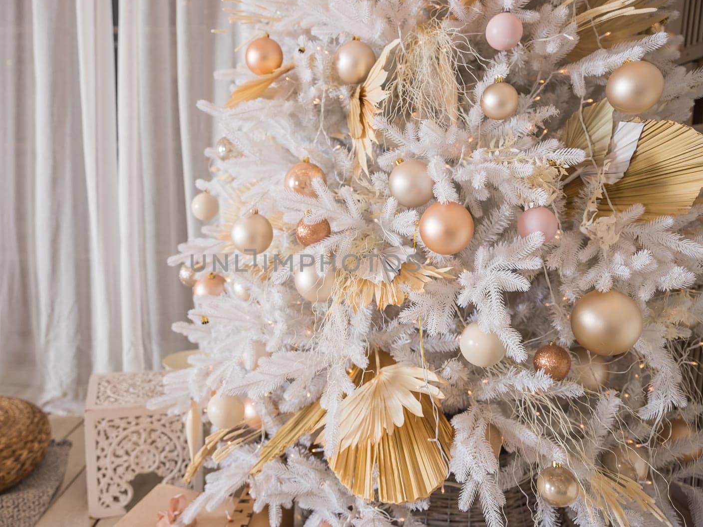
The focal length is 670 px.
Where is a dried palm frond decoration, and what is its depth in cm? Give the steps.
Location: (393, 433)
Endpoints: (388, 502), (398, 365)
Span in the image = sqrt((398 - 388)^2 + (502 - 365)^2) = 137 px
True span ≈ 20.5 cm
Depth = focal length * true span / span in the image = 670 * 20.5 / 137 = 100.3 cm
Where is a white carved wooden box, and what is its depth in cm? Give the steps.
Location: (128, 439)
Endpoints: (120, 514), (134, 372)
Span in the image = sqrt((134 - 120)^2 + (514 - 372)^2) = 143 px
True span ≈ 31.2 cm
Depth = focal length * true span / span in the image = 670 * 31.2 / 143 = 146.2 cm
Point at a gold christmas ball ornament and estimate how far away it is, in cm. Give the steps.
Location: (606, 322)
Endpoints: (570, 315), (641, 329)
Span in the image = sqrt((641 - 570)^2 + (329 - 315)^2) = 72 px
True span ≈ 10.0 cm
Depth = focal length * true span / span in the image = 670 * 10.0 / 72 = 93.1 cm
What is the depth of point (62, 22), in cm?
190.6
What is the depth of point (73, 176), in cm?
198.4
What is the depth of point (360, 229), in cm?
100.8
